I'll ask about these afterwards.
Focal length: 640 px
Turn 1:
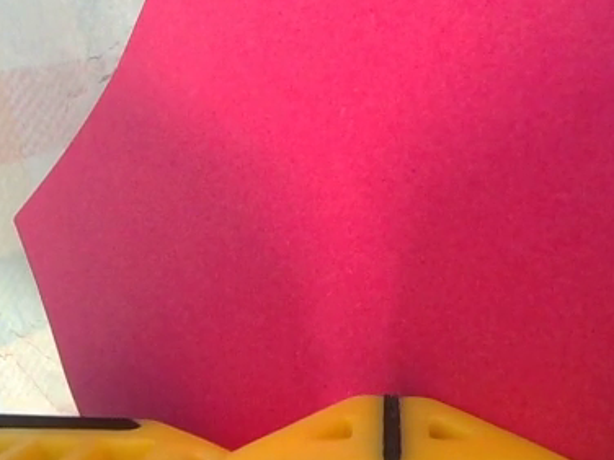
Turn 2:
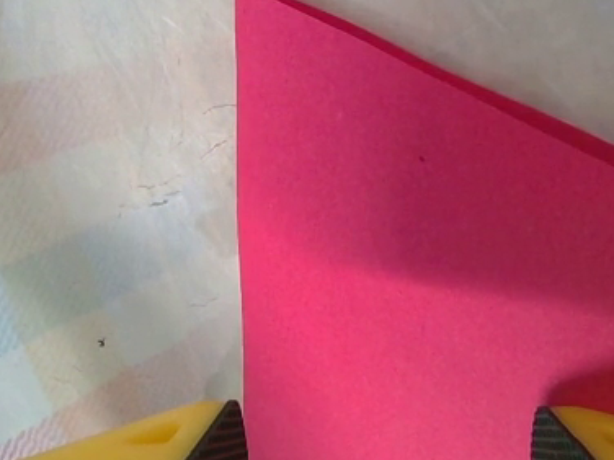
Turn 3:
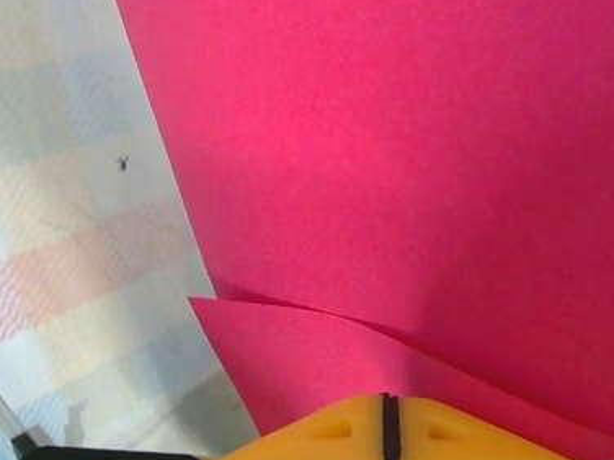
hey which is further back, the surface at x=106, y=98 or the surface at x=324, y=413 the surface at x=106, y=98
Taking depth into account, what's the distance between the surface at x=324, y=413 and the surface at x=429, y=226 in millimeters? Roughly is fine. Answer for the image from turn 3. about 28 millimetres
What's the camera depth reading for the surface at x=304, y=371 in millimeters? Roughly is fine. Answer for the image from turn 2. about 135 millimetres
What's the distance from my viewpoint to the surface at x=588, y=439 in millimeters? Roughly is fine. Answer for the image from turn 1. about 70 millimetres
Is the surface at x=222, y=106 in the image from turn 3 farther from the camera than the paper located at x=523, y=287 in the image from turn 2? yes
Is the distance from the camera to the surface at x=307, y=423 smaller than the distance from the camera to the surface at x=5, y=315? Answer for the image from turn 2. yes
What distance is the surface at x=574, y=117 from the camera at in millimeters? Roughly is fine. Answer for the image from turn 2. about 68 millimetres
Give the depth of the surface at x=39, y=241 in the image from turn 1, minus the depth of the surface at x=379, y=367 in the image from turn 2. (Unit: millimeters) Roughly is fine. 69 millimetres
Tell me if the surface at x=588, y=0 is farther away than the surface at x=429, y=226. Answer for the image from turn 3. no
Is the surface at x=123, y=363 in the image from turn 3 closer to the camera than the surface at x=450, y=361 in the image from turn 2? no
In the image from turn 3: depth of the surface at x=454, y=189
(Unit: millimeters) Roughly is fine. about 75 millimetres
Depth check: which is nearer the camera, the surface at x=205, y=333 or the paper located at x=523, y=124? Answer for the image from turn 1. the paper located at x=523, y=124
